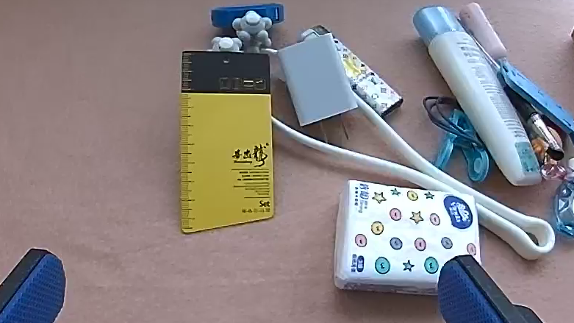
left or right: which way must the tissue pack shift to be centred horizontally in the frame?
Left
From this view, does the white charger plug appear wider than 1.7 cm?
Yes
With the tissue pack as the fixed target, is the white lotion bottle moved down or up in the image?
Down
